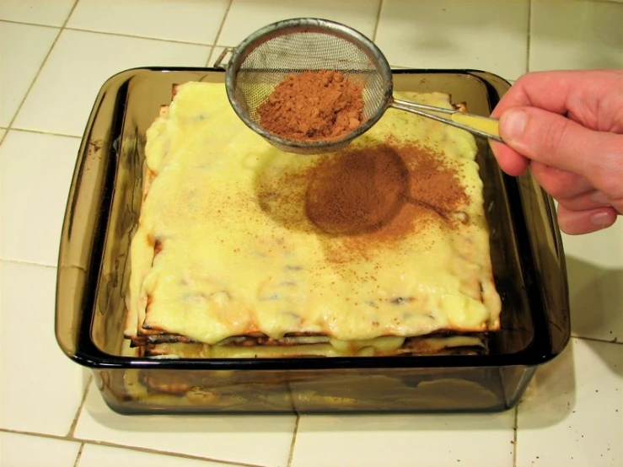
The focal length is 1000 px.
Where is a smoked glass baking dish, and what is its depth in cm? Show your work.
Location: (308, 375)
Edges: (60, 257), (566, 312)
Size in pixels = sqrt((566 - 60)**2 + (312 - 257)**2) = 509 px
Actual size ~ 23.4 cm
Depth = focal length * actual size / size in pixels = 1000 * 23.4 / 509 = 46.0 cm
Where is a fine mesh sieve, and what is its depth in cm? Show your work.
Location: (323, 56)
Edges: (222, 56), (495, 121)
Size in pixels = sqrt((495 - 222)**2 + (121 - 56)**2) = 281 px
Actual size ~ 13.3 cm
Depth = focal length * actual size / size in pixels = 1000 * 13.3 / 281 = 47.3 cm
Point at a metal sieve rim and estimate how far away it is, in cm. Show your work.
Location: (318, 28)
Edges: (227, 70), (392, 83)
Size in pixels = sqrt((392 - 227)**2 + (83 - 70)**2) = 166 px
Actual size ~ 7.7 cm
Depth = focal length * actual size / size in pixels = 1000 * 7.7 / 166 = 46.4 cm
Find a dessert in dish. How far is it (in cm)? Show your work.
Location: (307, 239)
Edges: (135, 234), (486, 247)
Size in pixels = sqrt((486 - 135)**2 + (247 - 234)**2) = 351 px
Actual size ~ 16.0 cm
Depth = focal length * actual size / size in pixels = 1000 * 16.0 / 351 = 45.6 cm
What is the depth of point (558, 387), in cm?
47.9
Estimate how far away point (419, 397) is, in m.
0.46
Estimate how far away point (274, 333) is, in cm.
43.1
